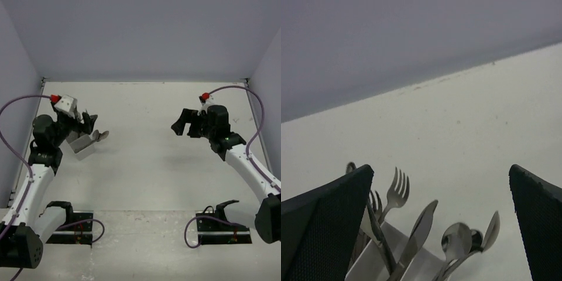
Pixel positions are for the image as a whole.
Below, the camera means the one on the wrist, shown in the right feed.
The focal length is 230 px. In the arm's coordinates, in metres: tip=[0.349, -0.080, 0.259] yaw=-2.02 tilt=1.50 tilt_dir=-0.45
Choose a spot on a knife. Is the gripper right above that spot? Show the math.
Knife: at (418, 227)
Where the gripper would land: (448, 242)
Gap right in the picture ≈ -0.033 m
Gap up in the picture ≈ 0.012 m
Picture right, in the arm's axes = (cos(yaw), sin(yaw)) = (cos(-2.02), sin(-2.02)) = (-0.434, -0.901)
Picture up, in the arm's axes = (-sin(yaw), cos(yaw)) = (0.901, -0.434)
Move = gap right · picture right + gap up · picture up = -0.033 · (-0.434, -0.901) + 0.012 · (0.901, -0.434) = (0.025, 0.025) m
Target = tip + move = (0.349, -0.080) + (0.025, 0.025) = (0.374, -0.055) m
Length of the move = √(0.025² + 0.025²) = 0.035 m
Lined up (within 0.02 m)? 0.035 ≥ 0.02, so no
